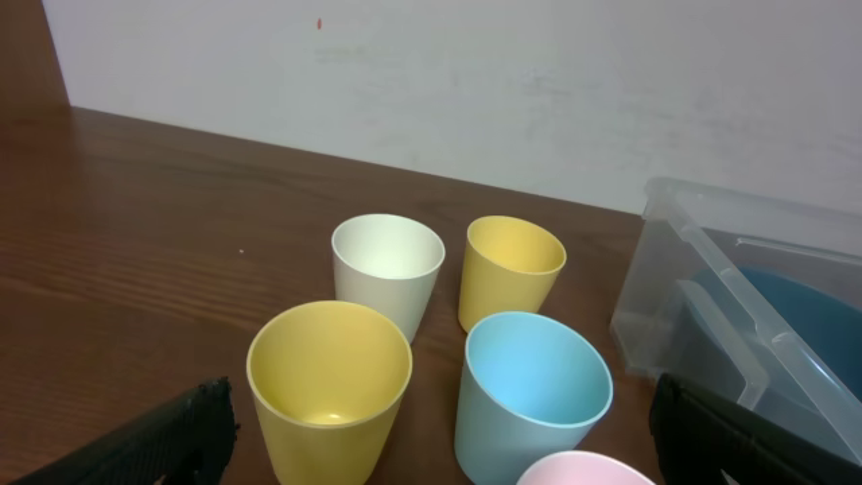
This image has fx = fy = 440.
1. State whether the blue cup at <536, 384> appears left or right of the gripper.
Right
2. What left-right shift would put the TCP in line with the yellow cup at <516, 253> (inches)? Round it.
3 in right
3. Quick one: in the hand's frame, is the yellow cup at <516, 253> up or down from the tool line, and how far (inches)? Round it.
4 in down
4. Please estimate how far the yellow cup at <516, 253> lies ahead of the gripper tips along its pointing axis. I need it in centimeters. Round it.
25 cm
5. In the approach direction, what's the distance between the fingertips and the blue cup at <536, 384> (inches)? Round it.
5 in
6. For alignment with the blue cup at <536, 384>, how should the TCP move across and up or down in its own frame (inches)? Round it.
3 in right, 5 in down
